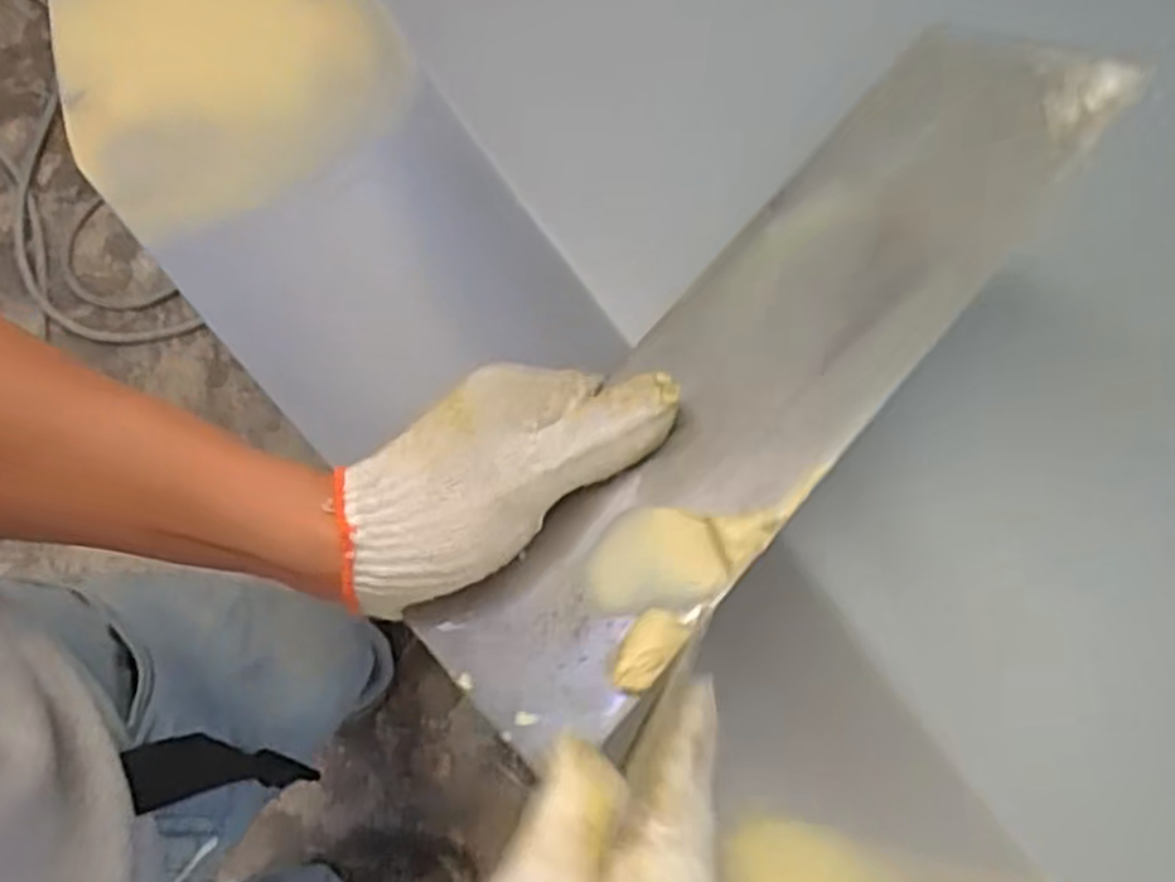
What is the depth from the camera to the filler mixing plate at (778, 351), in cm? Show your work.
Opposite edges: (1053, 47), (488, 720)
Real size across the view ~ 33.4 cm
Apparent size = sqrt((1053 - 488)**2 + (720 - 47)**2) = 879 px
Focal length ~ 920 px
Distance from the camera = focal length * real size / apparent size = 920 * 33.4 / 879 = 35.0 cm
